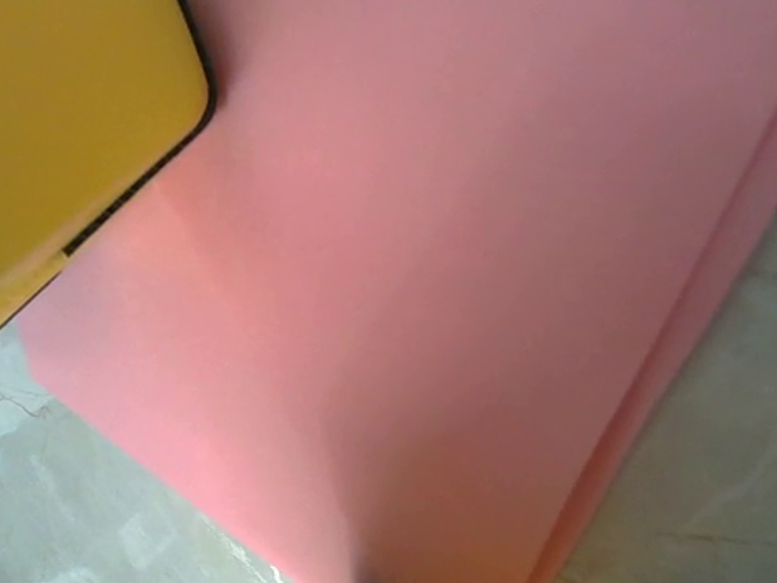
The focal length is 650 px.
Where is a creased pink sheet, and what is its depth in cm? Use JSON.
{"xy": [387, 323], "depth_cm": 6.5}
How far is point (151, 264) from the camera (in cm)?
8.4
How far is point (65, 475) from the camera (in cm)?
14.1
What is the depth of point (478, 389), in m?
0.06
